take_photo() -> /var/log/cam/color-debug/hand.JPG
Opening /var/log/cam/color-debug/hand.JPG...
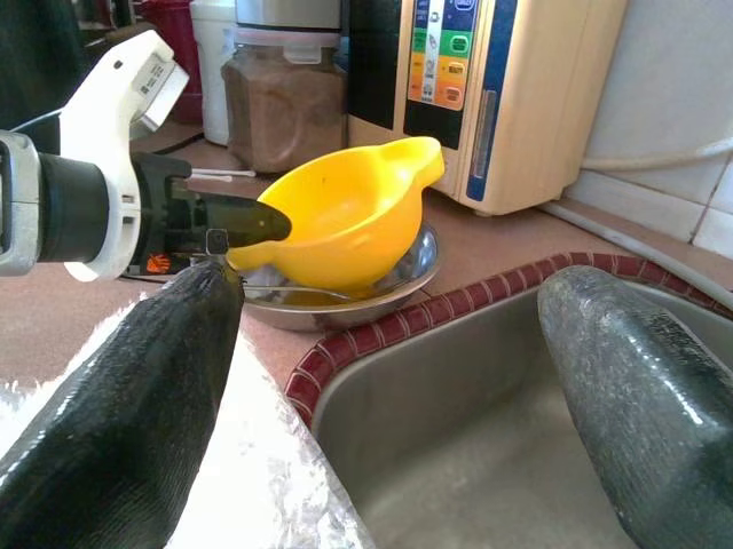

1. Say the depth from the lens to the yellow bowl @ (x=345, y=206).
33.6 cm
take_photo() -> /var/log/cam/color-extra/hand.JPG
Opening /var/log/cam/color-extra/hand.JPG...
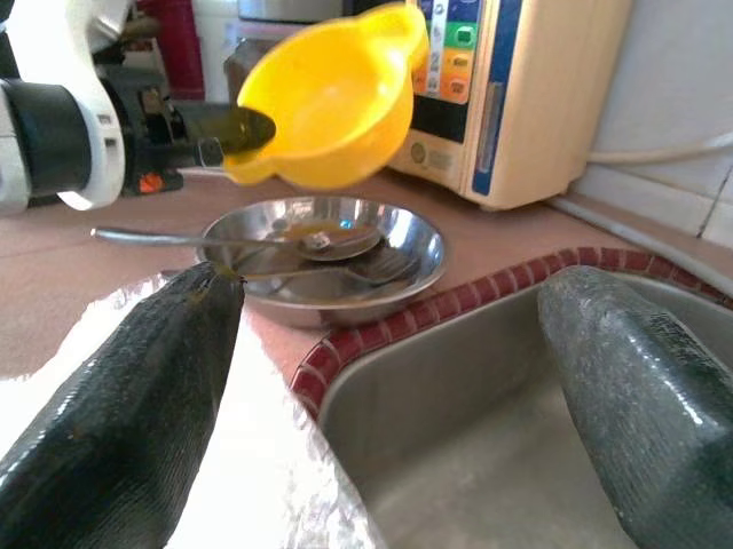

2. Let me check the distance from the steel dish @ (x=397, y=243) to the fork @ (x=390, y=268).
2.4 cm
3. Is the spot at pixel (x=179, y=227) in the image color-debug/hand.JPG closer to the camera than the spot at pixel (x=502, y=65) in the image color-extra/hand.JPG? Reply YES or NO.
YES
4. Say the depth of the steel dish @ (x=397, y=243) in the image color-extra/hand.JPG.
34.0 cm
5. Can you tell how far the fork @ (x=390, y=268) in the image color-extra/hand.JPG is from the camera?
32.6 cm
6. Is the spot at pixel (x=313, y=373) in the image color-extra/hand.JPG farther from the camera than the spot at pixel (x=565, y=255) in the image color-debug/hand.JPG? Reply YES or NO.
NO
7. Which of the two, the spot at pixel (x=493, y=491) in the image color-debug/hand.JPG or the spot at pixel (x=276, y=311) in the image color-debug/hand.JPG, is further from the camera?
The spot at pixel (x=493, y=491) in the image color-debug/hand.JPG
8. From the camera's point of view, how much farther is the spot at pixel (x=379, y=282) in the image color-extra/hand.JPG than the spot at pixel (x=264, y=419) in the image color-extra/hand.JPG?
16.2 cm
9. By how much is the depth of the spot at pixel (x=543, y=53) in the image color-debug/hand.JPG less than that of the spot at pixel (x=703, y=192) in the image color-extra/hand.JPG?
5.5 cm
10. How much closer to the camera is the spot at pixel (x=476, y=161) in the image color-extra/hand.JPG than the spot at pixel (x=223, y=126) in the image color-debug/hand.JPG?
20.8 cm
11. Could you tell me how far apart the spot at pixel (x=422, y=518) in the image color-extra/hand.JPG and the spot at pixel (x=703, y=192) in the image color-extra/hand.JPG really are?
36.5 cm
